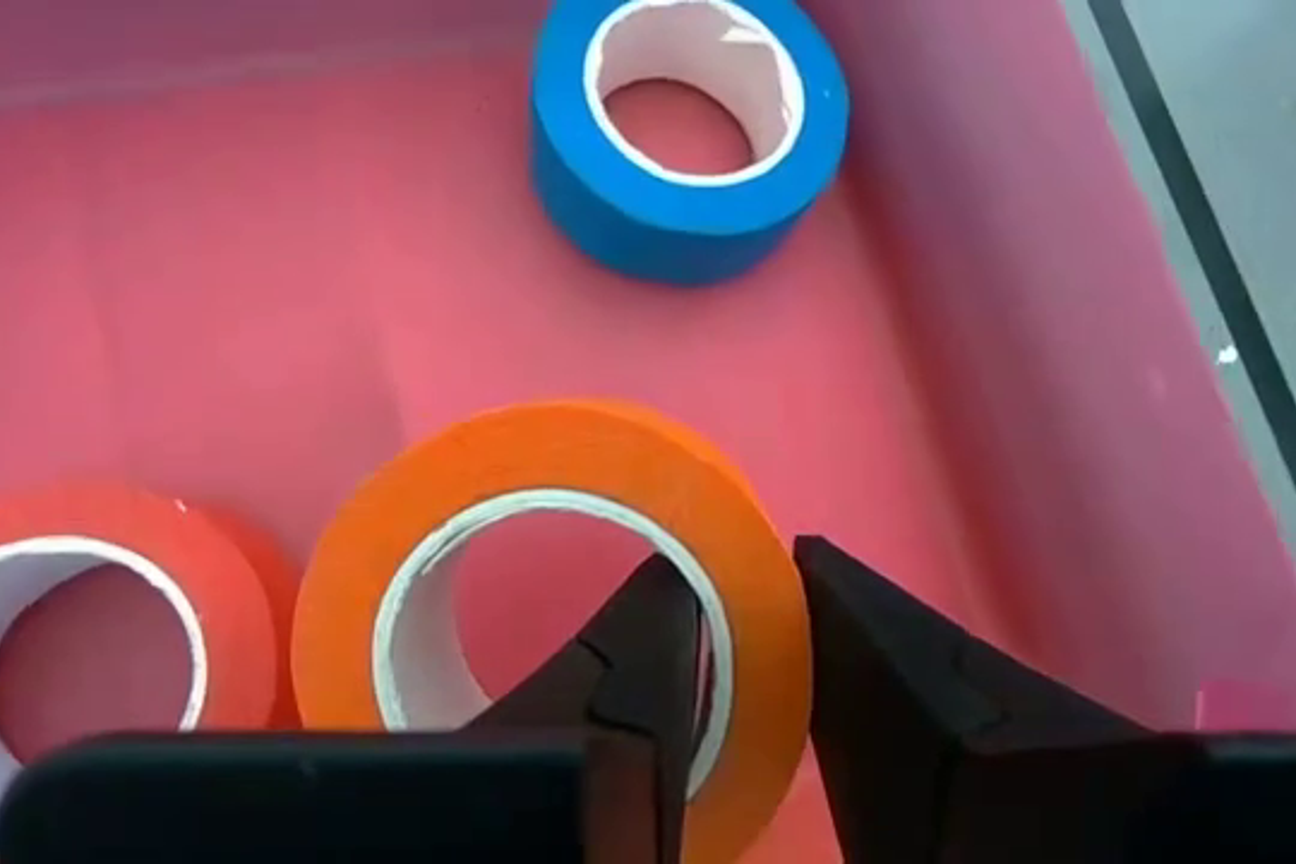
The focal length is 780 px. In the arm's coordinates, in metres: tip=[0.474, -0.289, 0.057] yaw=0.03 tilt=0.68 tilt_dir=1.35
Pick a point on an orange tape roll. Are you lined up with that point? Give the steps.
Orange tape roll: pixel (524, 577)
Where the gripper would land, going straight down: (739, 566)
Gap right in the picture ≈ -0.029 m
Gap up in the picture ≈ 0.003 m
Picture right, in the arm's axes = (cos(yaw), sin(yaw)) = (cos(0.03), sin(0.03)) = (1.000, 0.030)
Picture up, in the arm's axes = (-sin(yaw), cos(yaw)) = (-0.030, 1.000)
Move = gap right · picture right + gap up · picture up = -0.029 · (1.000, 0.030) + 0.003 · (-0.030, 1.000) = (-0.029, 0.002) m
Goal = tip + move = (0.474, -0.289) + (-0.029, 0.002) = (0.445, -0.287) m
Length of the move = √((-0.029)² + 0.002²) = 0.029 m
Lined up (within 0.02 m)? 0.029 ≥ 0.02, so no
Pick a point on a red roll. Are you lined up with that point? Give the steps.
Red roll: pixel (73, 630)
Where the gripper would land, going straight down: (739, 566)
Gap right in the picture ≈ -0.105 m
Gap up in the picture ≈ -0.008 m
Picture right, in the arm's axes = (cos(yaw), sin(yaw)) = (cos(0.03), sin(0.03)) = (1.000, 0.030)
Picture up, in the arm's axes = (-sin(yaw), cos(yaw)) = (-0.030, 1.000)
Move = gap right · picture right + gap up · picture up = -0.105 · (1.000, 0.030) + (-0.008) · (-0.030, 1.000) = (-0.105, -0.011) m
Goal = tip + move = (0.474, -0.289) + (-0.105, -0.011) = (0.369, -0.300) m
Length of the move = √((-0.105)² + (-0.011)²) = 0.106 m
Lined up (within 0.02 m)? 0.106 ≥ 0.02, so no
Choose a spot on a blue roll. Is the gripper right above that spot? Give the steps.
Blue roll: pixel (687, 109)
Where the gripper would land, going straight down: (739, 566)
Gap right in the picture ≈ 0.002 m
Gap up in the picture ≈ 0.110 m
Picture right, in the arm's axes = (cos(yaw), sin(yaw)) = (cos(0.03), sin(0.03)) = (1.000, 0.030)
Picture up, in the arm's axes = (-sin(yaw), cos(yaw)) = (-0.030, 1.000)
Move = gap right · picture right + gap up · picture up = 0.002 · (1.000, 0.030) + 0.110 · (-0.030, 1.000) = (-0.001, 0.110) m
Goal = tip + move = (0.474, -0.289) + (-0.001, 0.110) = (0.473, -0.179) m
Length of the move = √((-0.001)² + 0.110²) = 0.110 m
Lined up (within 0.02 m)? 0.110 ≥ 0.02, so no
